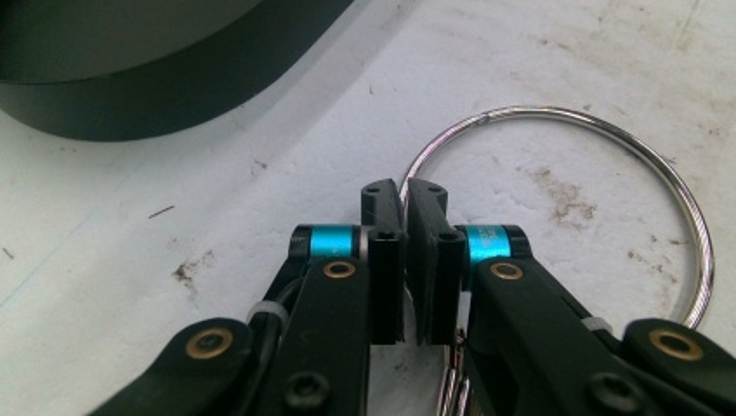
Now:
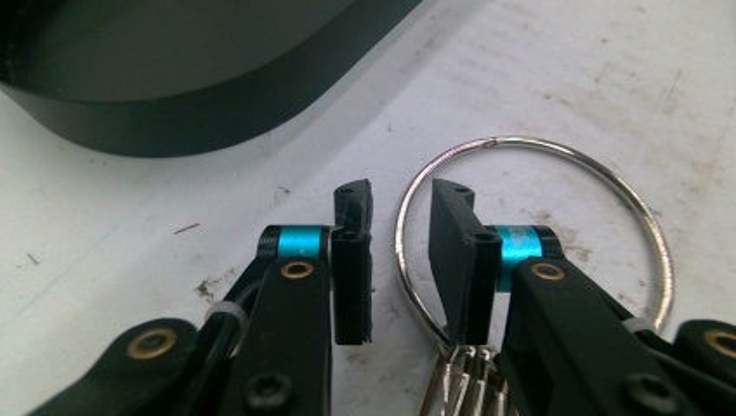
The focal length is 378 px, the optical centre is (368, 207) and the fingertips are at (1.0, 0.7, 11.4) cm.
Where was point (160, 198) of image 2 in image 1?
[133, 182]
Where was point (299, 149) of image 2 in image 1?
[275, 120]
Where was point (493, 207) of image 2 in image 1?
[486, 166]
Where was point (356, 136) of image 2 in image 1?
[336, 101]
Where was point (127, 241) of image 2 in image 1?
[101, 229]
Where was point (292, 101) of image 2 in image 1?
[263, 69]
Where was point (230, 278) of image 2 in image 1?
[208, 260]
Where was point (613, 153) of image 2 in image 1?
[620, 98]
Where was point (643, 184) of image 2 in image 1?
[654, 130]
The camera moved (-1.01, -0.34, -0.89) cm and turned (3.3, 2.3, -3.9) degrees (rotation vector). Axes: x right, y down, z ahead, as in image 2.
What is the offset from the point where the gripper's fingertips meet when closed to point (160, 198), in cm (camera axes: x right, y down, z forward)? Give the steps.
Same point in image 1: (133, 182)
Lens distortion: small
Corrected for the turn = (133, 182) rotated by (-3.3, -2.3, 3.9) degrees = (114, 187)
Disparity in x = 114 − 160 = -46 px
Pixels from centre = 114 − 368 = -254 px
Depth = (focal length × move right − pixels from centre × move ahead) ÷ disparity = (378 × (-1.01) − (-254) × (-0.89)) ÷ (-46) = (-381.78 − 226.06) ÷ (-46) = -607.84 ÷ (-46) = 13.2 cm
Right of the camera = (x − centre x) × depth ÷ focal length = (160 − 368) × 13.2 ÷ 378 = -7.3 cm
Down from the camera = (y − centre y) × depth ÷ focal length = (198 − 207) × 13.2 ÷ 378 = -0.3 cm
From the fingertips = (right, down, depth) − fingertips = (-7.3, -0.3, 13.2) − (1.0, 0.7, 11.4) = (-8.3, -1.0, 1.8) cm
Would the fingertips close on that exact spot? no
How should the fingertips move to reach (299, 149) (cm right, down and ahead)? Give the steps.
Same point in image 1: (275, 120)
Lens distortion: small
Corrected for the turn = (275, 120) rotated by (-3.3, -2.3, 3.9) degrees = (265, 135)
Disparity in x = 265 − 299 = -34 px
Pixels from centre = 265 − 368 = -103 px
Depth = (focal length × move right − pixels from centre × move ahead) ÷ disparity = (378 × (-1.01) − (-103) × (-0.89)) ÷ (-34) = (-381.78 − 91.67) ÷ (-34) = -473.45 ÷ (-34) = 13.9 cm
Right of the camera = (x − centre x) × depth ÷ focal length = (299 − 368) × 13.9 ÷ 378 = -2.5 cm
Down from the camera = (y − centre y) × depth ÷ focal length = (149 − 207) × 13.9 ÷ 378 = -2.1 cm
From the fingertips = (right, down, depth) − fingertips = (-2.5, -2.1, 13.9) − (1.0, 0.7, 11.4) = (-3.5, -2.8, 2.5) cm
Would the fingertips close on that exact spot? no
